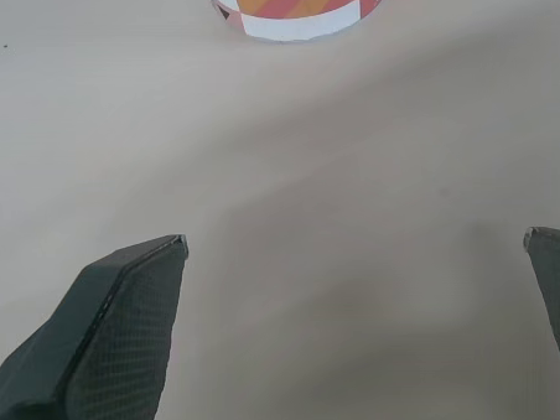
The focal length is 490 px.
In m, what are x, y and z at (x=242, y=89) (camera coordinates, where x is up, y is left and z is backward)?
(0.038, 0.011, -0.156)

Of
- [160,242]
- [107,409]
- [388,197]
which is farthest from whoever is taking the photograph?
[388,197]

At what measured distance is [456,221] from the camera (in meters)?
0.125

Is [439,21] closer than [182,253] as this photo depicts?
No

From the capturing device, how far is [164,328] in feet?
0.290

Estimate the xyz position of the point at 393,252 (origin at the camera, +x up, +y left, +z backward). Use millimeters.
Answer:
(-11, -30, -125)

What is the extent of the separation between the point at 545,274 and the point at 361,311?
1.72 inches

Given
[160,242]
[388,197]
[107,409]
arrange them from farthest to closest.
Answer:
[388,197] → [160,242] → [107,409]

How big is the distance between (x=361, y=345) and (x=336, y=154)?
0.054 m

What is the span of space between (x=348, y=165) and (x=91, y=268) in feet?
0.263

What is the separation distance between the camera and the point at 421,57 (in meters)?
0.148

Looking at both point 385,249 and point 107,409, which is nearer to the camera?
point 107,409

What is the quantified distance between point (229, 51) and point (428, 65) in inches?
2.54

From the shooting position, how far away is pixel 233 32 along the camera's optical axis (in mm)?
170

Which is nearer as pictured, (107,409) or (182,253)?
(107,409)

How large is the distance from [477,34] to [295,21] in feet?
0.185

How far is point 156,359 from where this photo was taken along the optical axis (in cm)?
8.4

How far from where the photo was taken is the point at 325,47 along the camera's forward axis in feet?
0.515

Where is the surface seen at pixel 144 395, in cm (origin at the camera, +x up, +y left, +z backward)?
(-3.0, 2.2, -7.8)

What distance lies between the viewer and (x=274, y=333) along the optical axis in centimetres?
11.8

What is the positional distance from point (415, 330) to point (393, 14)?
103 mm

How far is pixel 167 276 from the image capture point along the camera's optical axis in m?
0.092

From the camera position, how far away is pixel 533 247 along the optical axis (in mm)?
96
